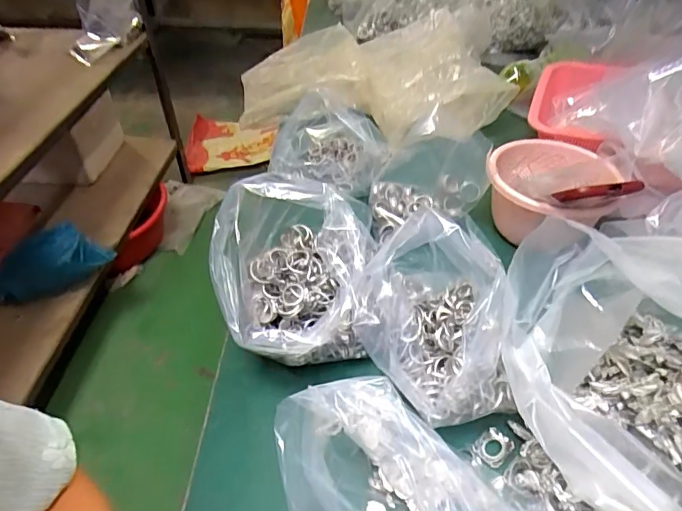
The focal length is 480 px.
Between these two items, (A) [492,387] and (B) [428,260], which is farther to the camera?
(B) [428,260]

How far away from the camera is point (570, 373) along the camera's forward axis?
36.8cm

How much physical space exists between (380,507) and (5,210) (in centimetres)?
120.0

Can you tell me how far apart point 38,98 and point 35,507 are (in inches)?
41.86

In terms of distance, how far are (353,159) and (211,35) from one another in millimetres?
2012

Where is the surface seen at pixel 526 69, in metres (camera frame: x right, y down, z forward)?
(0.315, -0.316, 0.828)

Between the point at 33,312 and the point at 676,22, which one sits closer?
the point at 676,22

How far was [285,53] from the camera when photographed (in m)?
0.922

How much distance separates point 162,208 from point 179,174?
11.48 inches

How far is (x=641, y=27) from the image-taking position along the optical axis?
791 millimetres

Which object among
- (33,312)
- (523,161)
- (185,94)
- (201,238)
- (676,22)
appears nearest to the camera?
(523,161)

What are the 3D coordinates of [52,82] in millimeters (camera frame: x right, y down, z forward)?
(-696, -418, 1156)

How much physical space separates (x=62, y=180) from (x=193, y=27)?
131.1 centimetres

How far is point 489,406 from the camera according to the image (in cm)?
38.8

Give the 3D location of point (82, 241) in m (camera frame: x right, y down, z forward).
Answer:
(-0.647, -0.035, 1.199)

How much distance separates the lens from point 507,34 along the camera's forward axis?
3.088 feet

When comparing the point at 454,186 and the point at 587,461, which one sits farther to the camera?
the point at 454,186

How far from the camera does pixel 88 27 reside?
128.6 centimetres

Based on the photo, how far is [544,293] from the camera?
0.375m

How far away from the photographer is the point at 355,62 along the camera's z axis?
2.757ft

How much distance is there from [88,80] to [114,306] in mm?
636

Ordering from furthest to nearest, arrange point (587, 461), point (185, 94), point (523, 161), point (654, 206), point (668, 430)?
point (185, 94), point (523, 161), point (654, 206), point (668, 430), point (587, 461)

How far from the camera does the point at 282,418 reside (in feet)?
1.052
